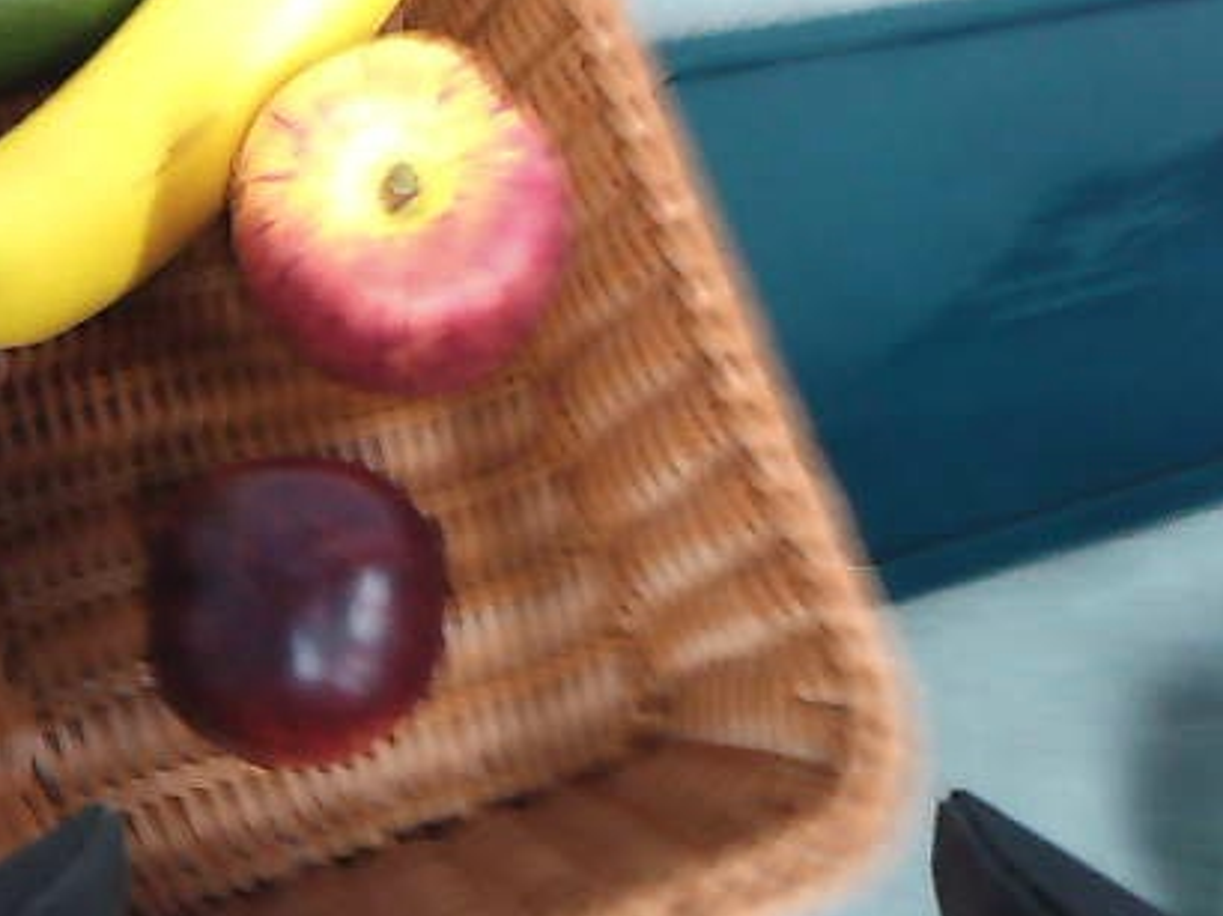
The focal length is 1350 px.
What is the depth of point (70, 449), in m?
0.300
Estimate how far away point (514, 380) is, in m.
0.328
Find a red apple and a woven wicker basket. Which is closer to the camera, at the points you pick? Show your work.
Red apple: pixel (404, 198), depth: about 26.4 cm
Woven wicker basket: pixel (648, 762), depth: about 30.0 cm
Comparison: 26.4 < 30.0
Closer: red apple
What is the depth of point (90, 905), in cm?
11.3
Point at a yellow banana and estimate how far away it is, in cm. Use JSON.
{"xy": [105, 180], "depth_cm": 27.0}
